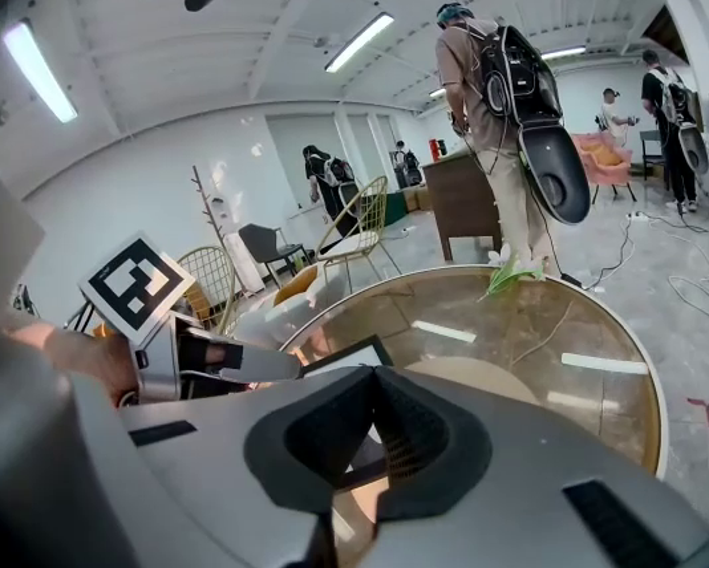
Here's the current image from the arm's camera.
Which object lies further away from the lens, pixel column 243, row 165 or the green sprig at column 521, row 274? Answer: pixel column 243, row 165
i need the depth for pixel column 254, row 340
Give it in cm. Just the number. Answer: 97.1
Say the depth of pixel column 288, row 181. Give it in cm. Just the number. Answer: 287.3
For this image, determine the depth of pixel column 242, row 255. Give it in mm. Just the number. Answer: 2386
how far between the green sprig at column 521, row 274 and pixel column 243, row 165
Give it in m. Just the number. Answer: 3.316
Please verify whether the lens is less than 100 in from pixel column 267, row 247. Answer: yes
